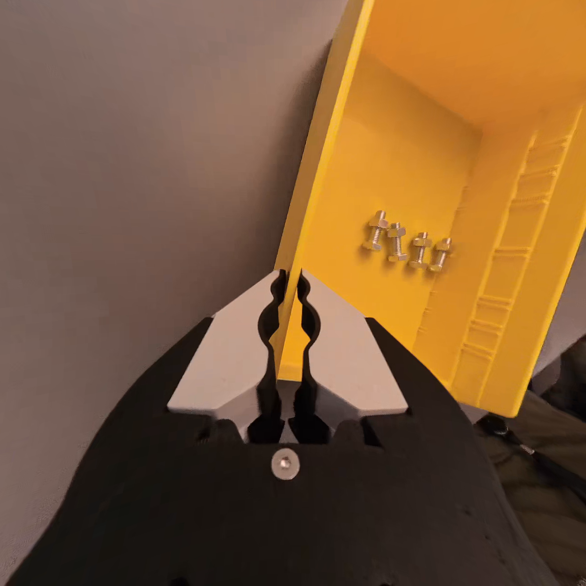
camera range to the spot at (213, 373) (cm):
7.4
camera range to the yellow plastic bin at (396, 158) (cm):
22.5
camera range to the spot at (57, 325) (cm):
18.2
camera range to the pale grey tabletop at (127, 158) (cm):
17.8
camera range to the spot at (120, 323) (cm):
19.4
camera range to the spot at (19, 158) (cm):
16.1
